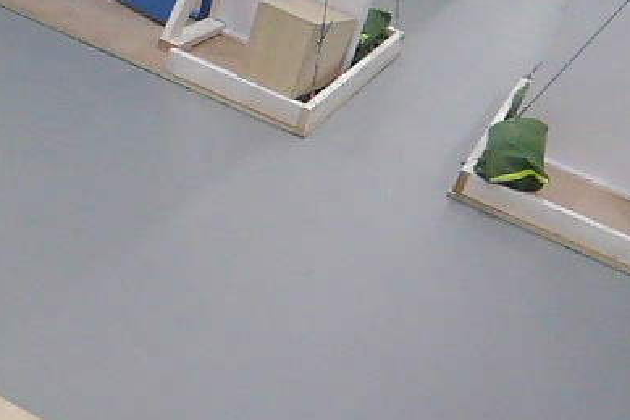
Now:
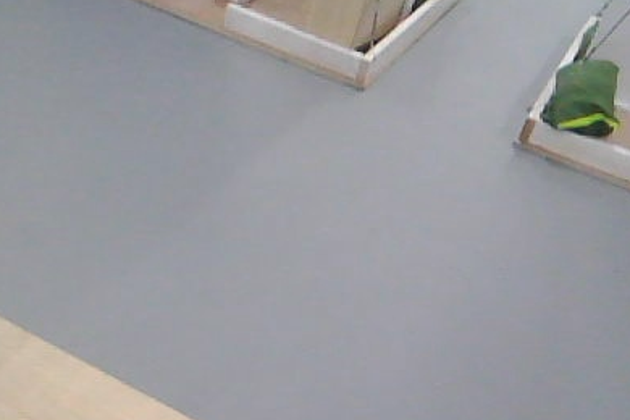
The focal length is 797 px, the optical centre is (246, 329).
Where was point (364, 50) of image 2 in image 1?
[304, 100]
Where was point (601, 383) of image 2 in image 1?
out of view
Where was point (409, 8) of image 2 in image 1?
[349, 62]
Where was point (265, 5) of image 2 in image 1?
[208, 52]
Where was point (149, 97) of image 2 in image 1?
[88, 134]
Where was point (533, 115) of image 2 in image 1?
[467, 168]
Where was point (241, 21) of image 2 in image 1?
[184, 66]
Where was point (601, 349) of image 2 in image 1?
[533, 397]
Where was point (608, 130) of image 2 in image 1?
[538, 185]
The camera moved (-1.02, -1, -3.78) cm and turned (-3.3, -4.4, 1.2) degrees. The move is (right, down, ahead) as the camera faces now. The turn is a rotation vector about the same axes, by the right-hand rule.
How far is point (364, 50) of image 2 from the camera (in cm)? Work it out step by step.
Same point in image 1: (304, 100)
Lens distortion: small
With the camera's turn undone = (304, 100) rotated by (3.3, 4.4, -1.2) degrees = (362, 45)
Shift in y = 45 − 50 = -5 px, too small to triangulate
Depth by eye ≈ 265.0 cm
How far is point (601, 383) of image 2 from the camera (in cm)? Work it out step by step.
Same point in image 1: out of view, so can't triangulate
Depth by eye ≈ 171.8 cm
